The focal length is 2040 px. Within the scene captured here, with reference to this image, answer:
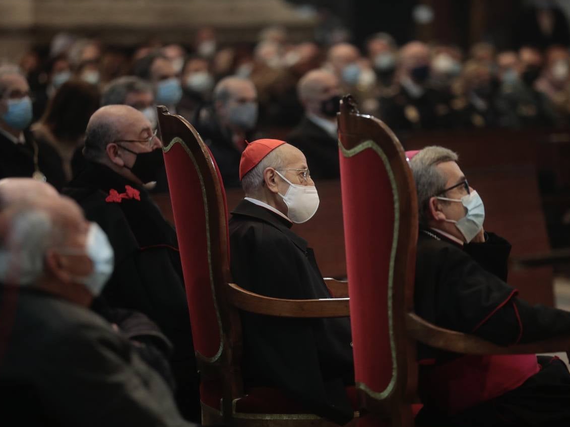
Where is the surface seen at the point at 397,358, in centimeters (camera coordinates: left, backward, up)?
(-32, -574, -41)

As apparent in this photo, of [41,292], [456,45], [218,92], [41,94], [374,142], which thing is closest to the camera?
[41,292]

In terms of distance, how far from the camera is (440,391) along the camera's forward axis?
6025mm

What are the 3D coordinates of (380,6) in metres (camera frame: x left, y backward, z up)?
(-1.93, -41.09, 4.16)

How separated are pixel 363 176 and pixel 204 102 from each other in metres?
7.53

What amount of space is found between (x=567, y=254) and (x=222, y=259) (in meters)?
10.2

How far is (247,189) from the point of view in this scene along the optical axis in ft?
24.4

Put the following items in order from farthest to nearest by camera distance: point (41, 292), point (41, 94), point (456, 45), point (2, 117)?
point (456, 45) → point (41, 94) → point (2, 117) → point (41, 292)

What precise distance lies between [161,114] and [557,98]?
16.4 metres

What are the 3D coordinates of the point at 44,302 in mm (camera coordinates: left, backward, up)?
(530, -4499, -197)

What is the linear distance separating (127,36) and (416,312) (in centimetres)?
2132

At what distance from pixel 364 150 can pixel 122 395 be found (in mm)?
1500

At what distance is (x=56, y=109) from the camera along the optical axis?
1150 cm

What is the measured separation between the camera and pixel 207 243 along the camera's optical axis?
6.86m

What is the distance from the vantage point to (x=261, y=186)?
7.35m

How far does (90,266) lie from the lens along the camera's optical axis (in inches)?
183

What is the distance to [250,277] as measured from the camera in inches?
273

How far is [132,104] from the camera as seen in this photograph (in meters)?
10.8

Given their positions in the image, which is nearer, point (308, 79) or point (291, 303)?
point (291, 303)

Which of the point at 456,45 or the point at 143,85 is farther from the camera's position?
the point at 456,45

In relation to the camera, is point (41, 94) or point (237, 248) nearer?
point (237, 248)

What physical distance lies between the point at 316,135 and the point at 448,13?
24.5 metres

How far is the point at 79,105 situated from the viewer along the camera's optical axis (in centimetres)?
1139
